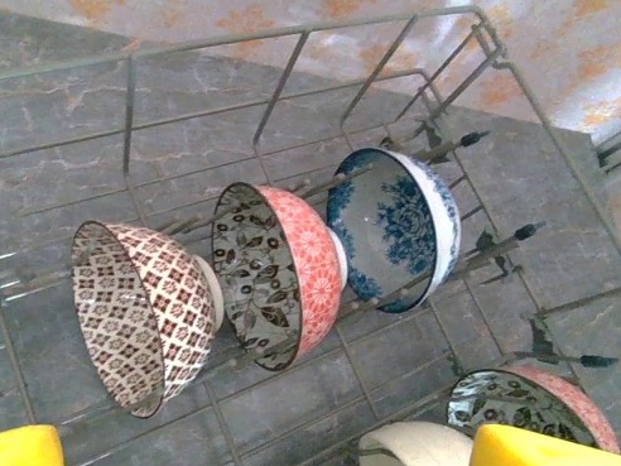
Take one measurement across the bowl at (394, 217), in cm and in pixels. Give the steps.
Actual size ≈ 11.0 cm
Edges: (369, 147), (421, 300)
Apparent size = sqrt((421 - 369)^2 + (300 - 147)^2) = 162 px
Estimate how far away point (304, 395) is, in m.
0.392
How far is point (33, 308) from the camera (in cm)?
35.7
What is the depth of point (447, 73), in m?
0.515
